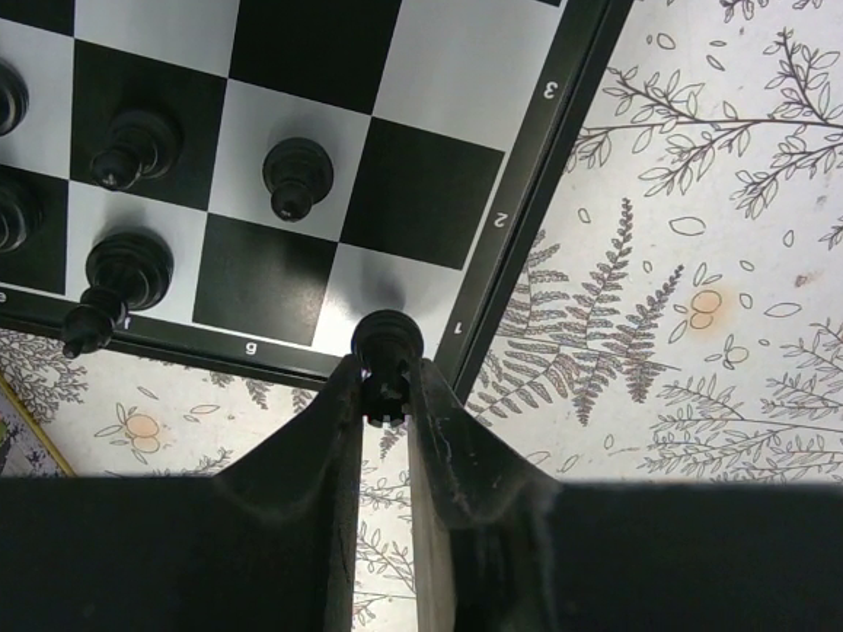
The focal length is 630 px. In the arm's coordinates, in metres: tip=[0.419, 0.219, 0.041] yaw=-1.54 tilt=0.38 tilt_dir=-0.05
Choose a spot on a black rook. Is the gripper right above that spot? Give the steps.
Black rook: pixel (386, 348)
Spot straight below the gripper: (386, 325)
Error right in the image ~ -0.001 m
Error up in the image ~ 0.005 m (measured in the arm's xy plane; from this camera angle, the point appears below the landing spot)
Image right, in the arm's axes = (cos(yaw), sin(yaw)) = (cos(-1.54), sin(-1.54)) = (0.031, -1.000)
Image up, in the arm's axes = (-sin(yaw), cos(yaw)) = (1.000, 0.031)
Move = error right * image right + error up * image up = -0.001 * (0.031, -1.000) + 0.005 * (1.000, 0.031) = (0.005, 0.001) m
Target = tip + move = (0.419, 0.219) + (0.005, 0.001) = (0.424, 0.220) m
Length of the move = sqrt(0.005**2 + 0.001**2) = 0.005 m
Lined up (within 0.02 m)? 0.005 < 0.02, so yes
